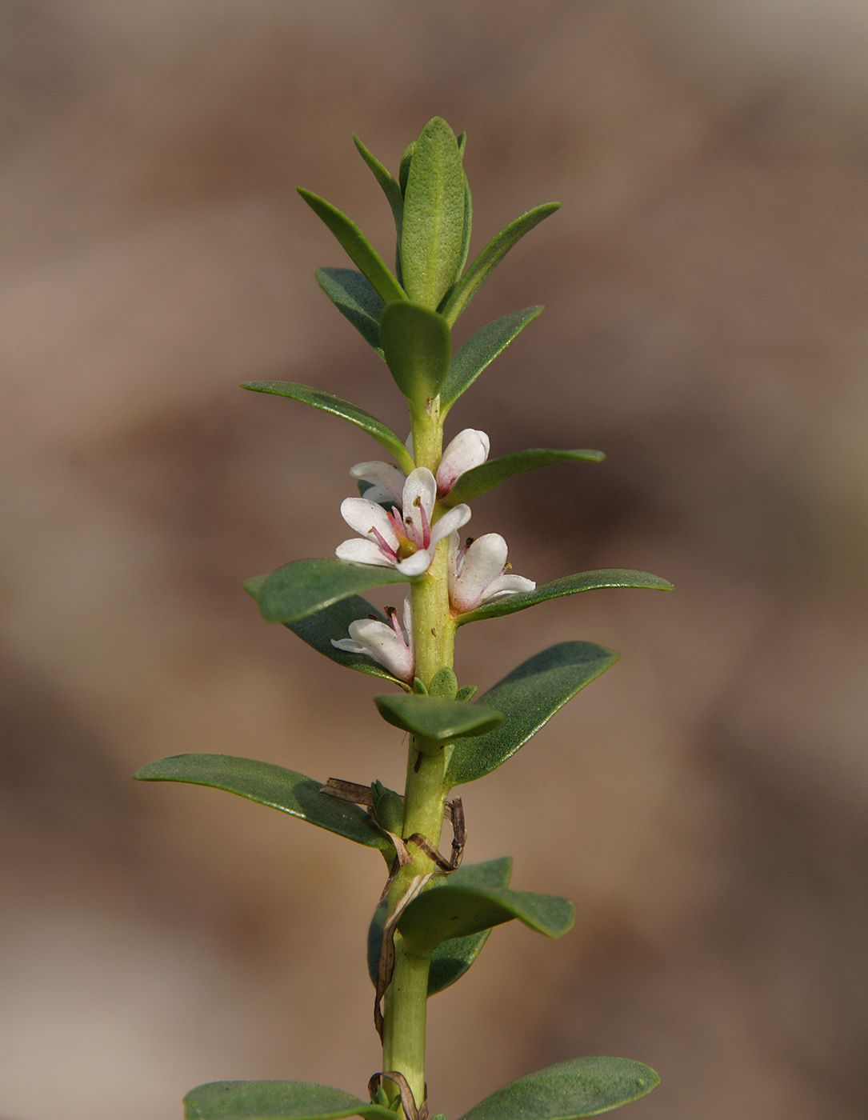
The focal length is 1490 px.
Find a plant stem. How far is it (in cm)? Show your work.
Position in the image: (422, 795)
Endpoints: (417, 1103), (434, 403)
Apparent span = sqrt((434 - 417)^2 + (1103 - 403)^2) = 700 px
Actual span: about 3.0 cm
Distance = focal length * actual span / apparent span = 1490 * 3.0 / 700 = 6.4 cm
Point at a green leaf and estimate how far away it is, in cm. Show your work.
Position in the image: (270, 793)
Endpoints: (142, 766), (391, 842)
Apparent span = sqrt((391 - 142)^2 + (842 - 766)^2) = 260 px
Actual span: about 1.1 cm
Distance = focal length * actual span / apparent span = 1490 * 1.1 / 260 = 6.3 cm
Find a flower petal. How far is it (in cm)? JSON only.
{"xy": [478, 571], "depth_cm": 6.3}
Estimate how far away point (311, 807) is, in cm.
6.4
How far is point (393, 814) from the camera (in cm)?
6.5
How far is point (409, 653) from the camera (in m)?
0.064
